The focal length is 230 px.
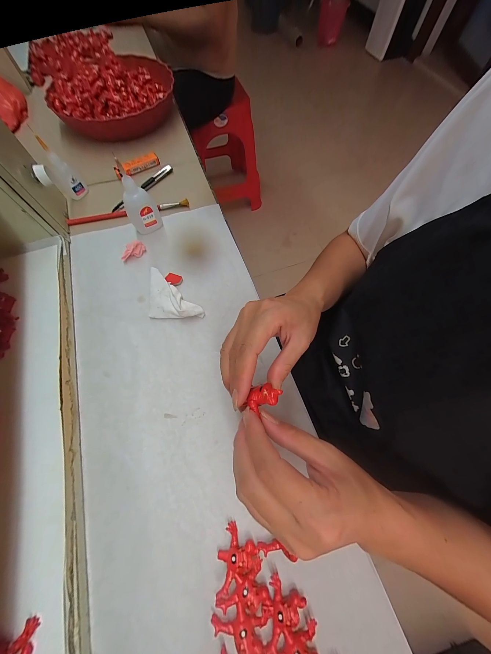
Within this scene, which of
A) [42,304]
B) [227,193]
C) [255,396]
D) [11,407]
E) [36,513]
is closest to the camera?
[255,396]

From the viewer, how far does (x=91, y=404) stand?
26.5cm

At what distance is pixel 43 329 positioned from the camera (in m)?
0.277

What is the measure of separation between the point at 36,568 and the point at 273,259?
132.5cm

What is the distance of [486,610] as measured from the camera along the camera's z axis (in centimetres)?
17.6

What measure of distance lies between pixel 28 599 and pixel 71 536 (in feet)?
0.150

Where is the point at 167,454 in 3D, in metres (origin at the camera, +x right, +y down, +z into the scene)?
(-0.085, 0.139, 0.248)

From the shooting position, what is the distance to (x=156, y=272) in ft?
1.044

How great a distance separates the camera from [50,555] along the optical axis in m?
0.204

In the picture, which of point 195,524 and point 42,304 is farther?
point 42,304

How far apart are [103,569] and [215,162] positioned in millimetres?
1737

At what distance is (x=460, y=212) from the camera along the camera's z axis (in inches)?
6.79

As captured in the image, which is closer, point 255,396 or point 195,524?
point 255,396

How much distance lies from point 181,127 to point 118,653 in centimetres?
74.1

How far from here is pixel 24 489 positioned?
8.80 inches

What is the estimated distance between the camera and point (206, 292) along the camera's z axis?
32.0cm

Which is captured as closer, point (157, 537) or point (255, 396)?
point (255, 396)

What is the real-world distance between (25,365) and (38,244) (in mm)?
181

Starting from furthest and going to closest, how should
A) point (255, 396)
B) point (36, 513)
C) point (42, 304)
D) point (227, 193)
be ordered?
point (227, 193) > point (42, 304) > point (36, 513) > point (255, 396)

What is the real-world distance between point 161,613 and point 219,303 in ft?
1.026

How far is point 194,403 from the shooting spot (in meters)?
0.268

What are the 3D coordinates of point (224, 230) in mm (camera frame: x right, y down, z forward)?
(-34, -157, 367)

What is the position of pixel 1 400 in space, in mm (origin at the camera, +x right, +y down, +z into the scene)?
(-270, 81, 251)
